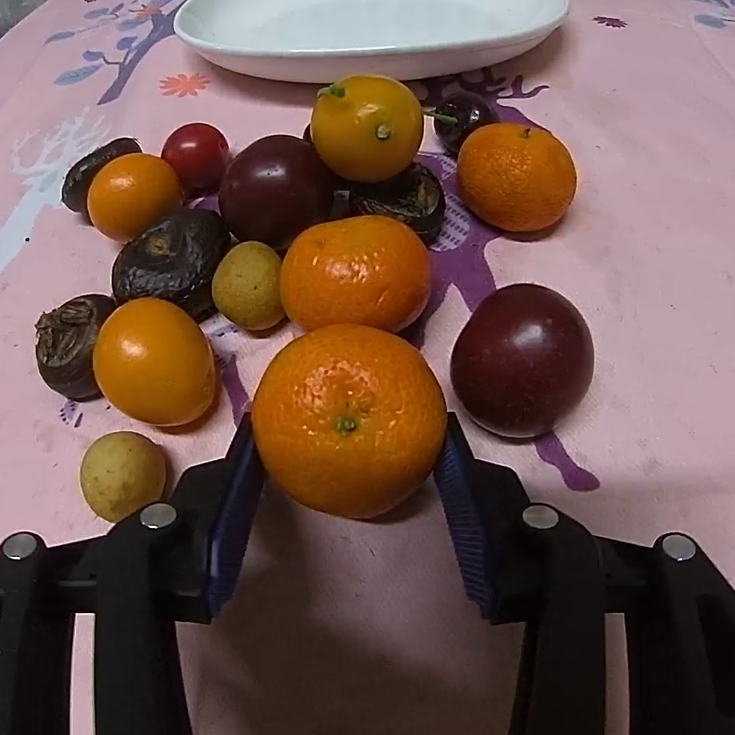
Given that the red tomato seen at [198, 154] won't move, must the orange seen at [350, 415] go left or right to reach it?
left

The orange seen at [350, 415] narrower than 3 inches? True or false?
true

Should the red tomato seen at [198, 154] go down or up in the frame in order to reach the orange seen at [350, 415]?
down

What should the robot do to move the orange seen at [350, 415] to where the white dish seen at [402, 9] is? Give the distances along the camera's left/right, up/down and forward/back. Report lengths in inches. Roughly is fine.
right by 1 inch; up by 9 inches; forward by 8 inches

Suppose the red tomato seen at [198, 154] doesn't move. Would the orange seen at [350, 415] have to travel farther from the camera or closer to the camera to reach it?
farther

